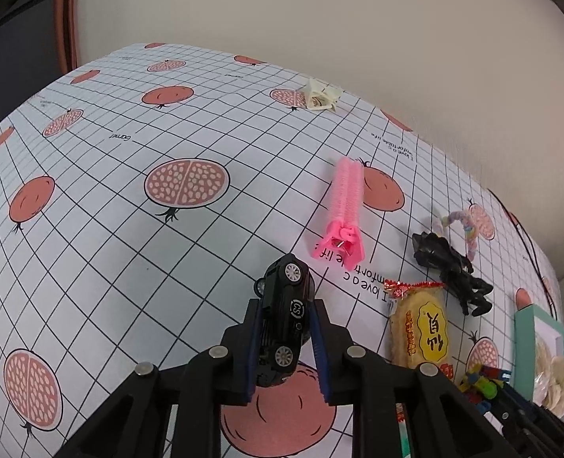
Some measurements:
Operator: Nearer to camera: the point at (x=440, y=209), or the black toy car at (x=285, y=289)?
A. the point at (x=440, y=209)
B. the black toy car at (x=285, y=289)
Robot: B
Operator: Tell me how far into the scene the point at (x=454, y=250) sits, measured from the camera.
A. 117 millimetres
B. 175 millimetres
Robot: B
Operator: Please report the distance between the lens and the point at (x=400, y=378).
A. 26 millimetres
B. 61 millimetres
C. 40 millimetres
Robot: B
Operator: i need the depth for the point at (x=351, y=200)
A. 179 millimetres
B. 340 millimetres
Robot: A
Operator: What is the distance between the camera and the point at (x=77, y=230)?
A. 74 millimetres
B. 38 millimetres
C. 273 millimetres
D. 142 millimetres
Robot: D
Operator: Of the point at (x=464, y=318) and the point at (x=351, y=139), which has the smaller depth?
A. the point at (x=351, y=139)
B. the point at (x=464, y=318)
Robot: B
